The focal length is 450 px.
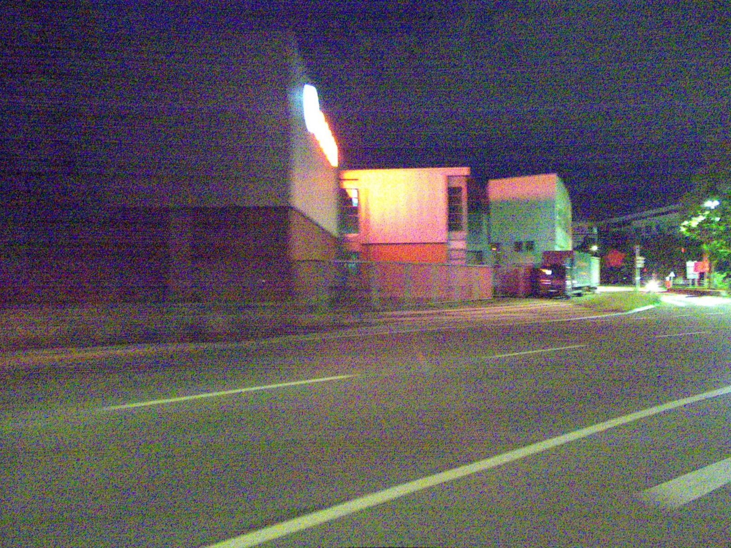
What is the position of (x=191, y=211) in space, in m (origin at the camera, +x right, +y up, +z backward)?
(-7.40, 2.57, -19.79)

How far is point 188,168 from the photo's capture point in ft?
64.9

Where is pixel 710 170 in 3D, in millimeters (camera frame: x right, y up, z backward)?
(30504, 8792, -37988)

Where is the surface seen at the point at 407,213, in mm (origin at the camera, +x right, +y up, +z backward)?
(3200, 4390, -33995)

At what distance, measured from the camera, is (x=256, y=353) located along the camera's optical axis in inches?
314

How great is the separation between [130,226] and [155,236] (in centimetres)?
114

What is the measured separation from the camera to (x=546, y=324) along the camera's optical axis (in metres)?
12.7

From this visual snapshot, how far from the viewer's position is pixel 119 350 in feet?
26.5

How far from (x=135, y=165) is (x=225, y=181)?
383 centimetres

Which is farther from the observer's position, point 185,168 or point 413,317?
point 185,168

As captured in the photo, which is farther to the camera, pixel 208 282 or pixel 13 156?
pixel 208 282

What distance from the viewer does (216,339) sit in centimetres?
930

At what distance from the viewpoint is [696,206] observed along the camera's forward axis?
130 ft

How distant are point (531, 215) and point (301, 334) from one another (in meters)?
39.5

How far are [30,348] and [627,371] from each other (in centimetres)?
954

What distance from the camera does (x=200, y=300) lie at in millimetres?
17159

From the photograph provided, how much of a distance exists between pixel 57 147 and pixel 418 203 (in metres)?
23.4

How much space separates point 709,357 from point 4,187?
18.7 m

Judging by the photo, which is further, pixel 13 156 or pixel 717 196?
pixel 717 196

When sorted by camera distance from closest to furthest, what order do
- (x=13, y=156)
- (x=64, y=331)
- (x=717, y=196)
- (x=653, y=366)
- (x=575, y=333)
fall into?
(x=653, y=366), (x=64, y=331), (x=575, y=333), (x=13, y=156), (x=717, y=196)

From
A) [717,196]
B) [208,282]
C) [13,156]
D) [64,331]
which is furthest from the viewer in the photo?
[717,196]

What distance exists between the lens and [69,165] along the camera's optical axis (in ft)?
49.4

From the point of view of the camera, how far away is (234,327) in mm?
9968
